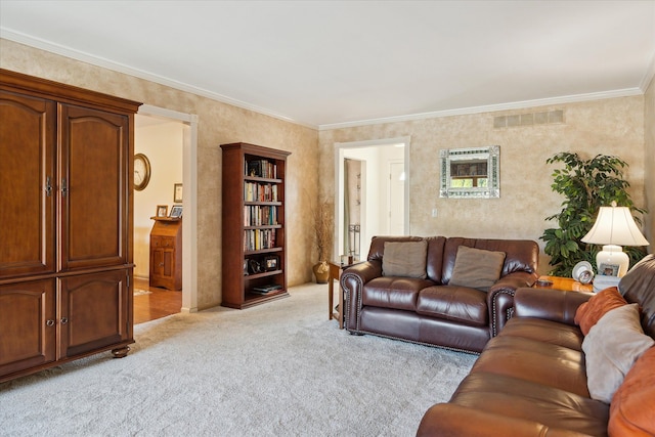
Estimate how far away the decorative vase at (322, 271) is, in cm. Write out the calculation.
Opposite edges: (321, 261), (321, 284)
Actual size ≈ 36.5 cm
Size in the image = 284 - 261 = 23 px
Focal length ≈ 410 px
Distance from the camera = focal length × actual size / size in the image = 410 × 36.5 / 23 = 650.7 cm
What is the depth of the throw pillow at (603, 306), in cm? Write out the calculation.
Opposite edges: (576, 325), (619, 292)
Actual size ≈ 29.7 cm
Size in the image = √((619 - 576)² + (325 - 292)²) = 54 px
Distance from the camera = focal length × actual size / size in the image = 410 × 29.7 / 54 = 225.5 cm
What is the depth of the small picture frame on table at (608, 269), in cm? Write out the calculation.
Opposite edges: (597, 269), (619, 271)
Actual size ≈ 16.4 cm
Size in the image = √((619 - 597)² + (271 - 269)²) = 22 px
Distance from the camera = focal length × actual size / size in the image = 410 × 16.4 / 22 = 305.6 cm
